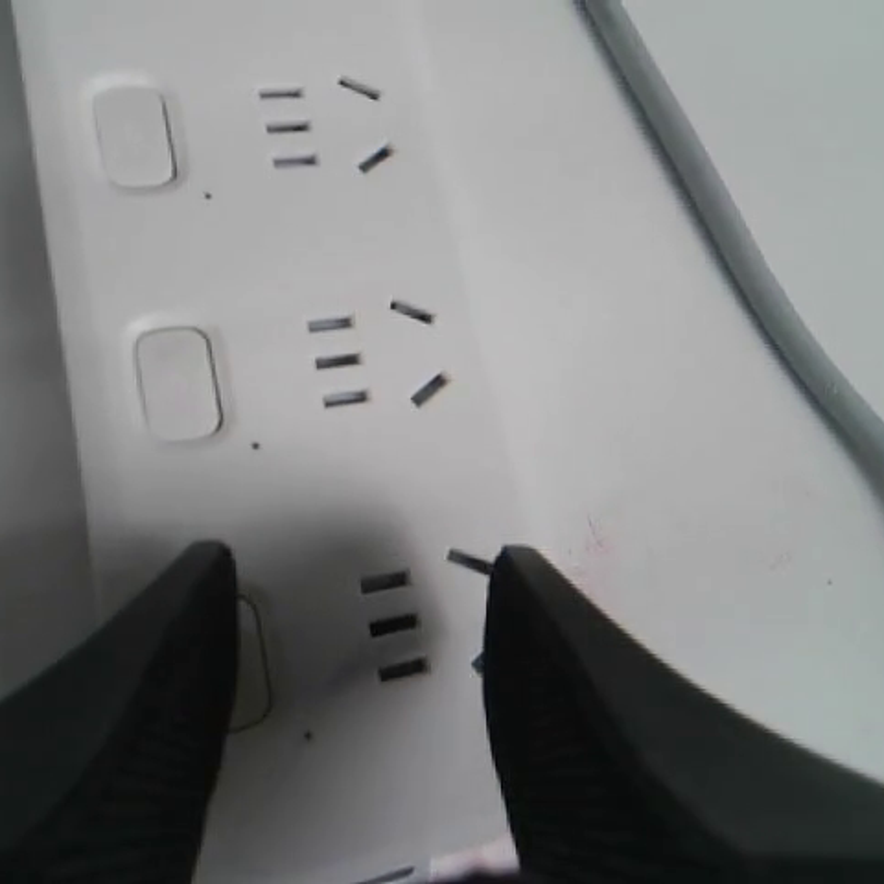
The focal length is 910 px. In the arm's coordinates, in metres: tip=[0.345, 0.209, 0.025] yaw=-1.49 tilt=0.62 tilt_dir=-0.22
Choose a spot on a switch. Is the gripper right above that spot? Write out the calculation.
Switch: at (251, 669)
Spot straight below the gripper: (338, 653)
Offset right in the picture ~ -0.013 m
Offset up in the picture ~ -0.002 m
Picture right, in the arm's axes = (cos(yaw), sin(yaw)) = (cos(-1.49), sin(-1.49)) = (0.081, -0.997)
Picture up, in the arm's axes = (-sin(yaw), cos(yaw)) = (0.997, 0.081)
Move = offset right * picture right + offset up * picture up = -0.013 * (0.081, -0.997) + (-0.002) * (0.997, 0.081) = (-0.003, 0.013) m
New position = tip + move = (0.345, 0.209) + (-0.003, 0.013) = (0.342, 0.222) m
Distance to move = sqrt((-0.003)**2 + 0.013**2) = 0.013 m
Lined up (within 0.02 m)? 0.013 < 0.02, so yes
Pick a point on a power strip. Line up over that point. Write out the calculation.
Power strip: at (317, 463)
Spot straight below the gripper: (338, 653)
Offset right in the picture ~ -0.004 m
Offset up in the picture ~ 0.028 m
Picture right, in the arm's axes = (cos(yaw), sin(yaw)) = (cos(-1.49), sin(-1.49)) = (0.081, -0.997)
Picture up, in the arm's axes = (-sin(yaw), cos(yaw)) = (0.997, 0.081)
Move = offset right * picture right + offset up * picture up = -0.004 * (0.081, -0.997) + 0.028 * (0.997, 0.081) = (0.028, 0.006) m
New position = tip + move = (0.345, 0.209) + (0.028, 0.006) = (0.373, 0.215) m
Distance to move = sqrt(0.028**2 + 0.006**2) = 0.029 m
Lined up before the move (within 0.02 m)? 0.029 >= 0.02, so no
